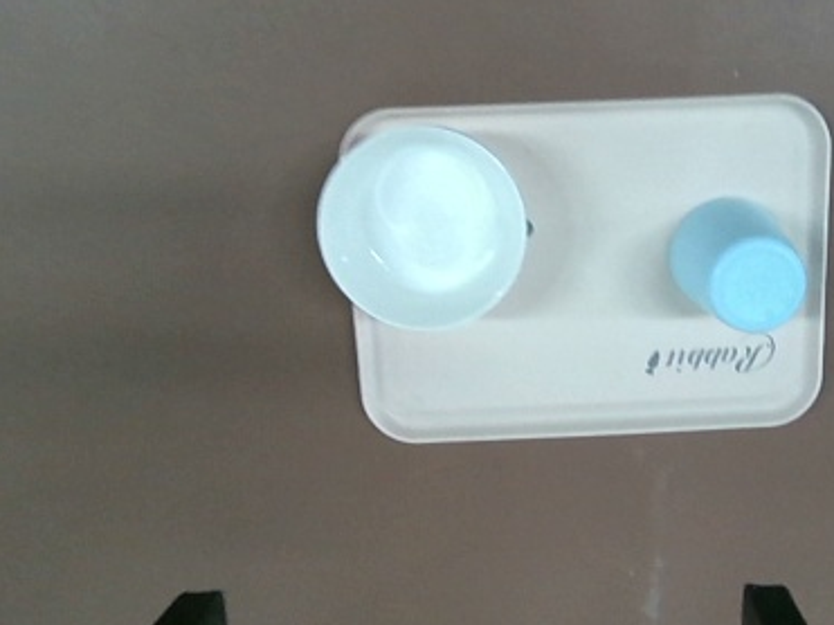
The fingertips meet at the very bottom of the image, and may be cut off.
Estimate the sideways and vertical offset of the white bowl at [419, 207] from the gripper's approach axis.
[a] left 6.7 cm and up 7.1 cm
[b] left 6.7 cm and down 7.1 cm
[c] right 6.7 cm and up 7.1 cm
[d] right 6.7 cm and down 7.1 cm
[a] left 6.7 cm and up 7.1 cm

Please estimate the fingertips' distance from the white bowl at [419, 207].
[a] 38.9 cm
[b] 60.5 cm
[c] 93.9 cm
[a] 38.9 cm

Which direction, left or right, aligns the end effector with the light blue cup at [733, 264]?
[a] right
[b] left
[a] right

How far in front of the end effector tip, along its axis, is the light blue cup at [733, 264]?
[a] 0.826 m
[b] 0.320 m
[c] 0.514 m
[b] 0.320 m

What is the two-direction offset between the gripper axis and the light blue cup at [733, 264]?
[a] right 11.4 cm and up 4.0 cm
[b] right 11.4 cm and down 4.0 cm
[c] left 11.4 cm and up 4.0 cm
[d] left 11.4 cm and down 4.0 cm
[a] right 11.4 cm and up 4.0 cm

